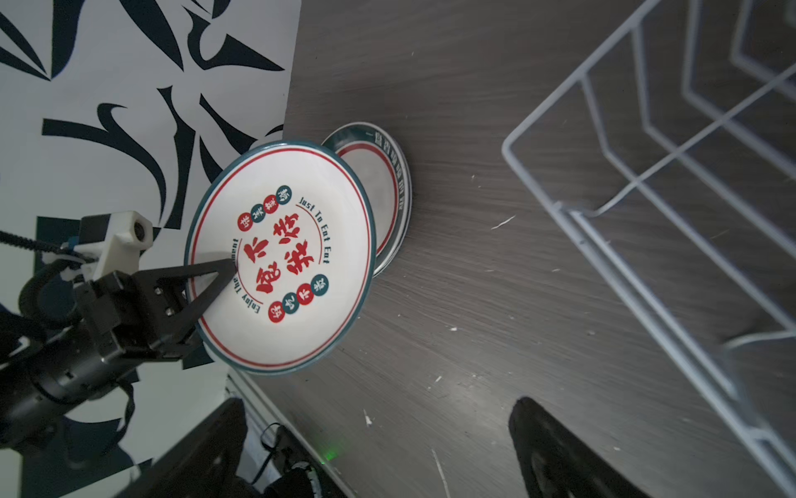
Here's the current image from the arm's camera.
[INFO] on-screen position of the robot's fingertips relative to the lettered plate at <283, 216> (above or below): below
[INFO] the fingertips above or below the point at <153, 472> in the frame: above
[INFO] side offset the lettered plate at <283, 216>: left: 100 mm
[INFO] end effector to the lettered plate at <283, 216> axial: 195 mm
